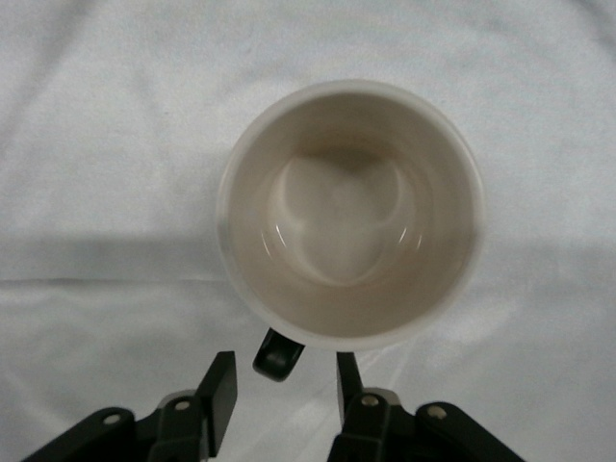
<question>Compared with the point at (290, 29), is the point at (217, 357) farther from the camera?
a: Yes
b: No</question>
<answer>b: No</answer>
<question>Compared with the point at (474, 230), is the point at (231, 128) farther from the camera?
a: No
b: Yes</question>
<answer>b: Yes</answer>
<question>From the camera, how far is the point at (40, 216)?
a: 131 mm
b: 43 mm
c: 75 mm
d: 231 mm</question>
<answer>d: 231 mm</answer>
<question>Can you tell how far the point at (560, 278) is from the camera?
a: 937 mm
b: 449 mm
c: 103 mm
d: 215 mm</question>
<answer>d: 215 mm</answer>
<question>Need depth of the point at (98, 52) from the camera.
a: 450 mm
b: 1861 mm
c: 221 mm
d: 915 mm</question>
<answer>c: 221 mm</answer>
<question>I want to know how far the point at (290, 29) is from the point at (231, 128).
a: 33 mm
b: 66 mm
c: 17 mm
d: 8 mm</question>
<answer>b: 66 mm</answer>
<question>Please estimate how far the point at (98, 52) lies from the point at (560, 278).
a: 551 mm
b: 304 mm</question>
<answer>b: 304 mm</answer>
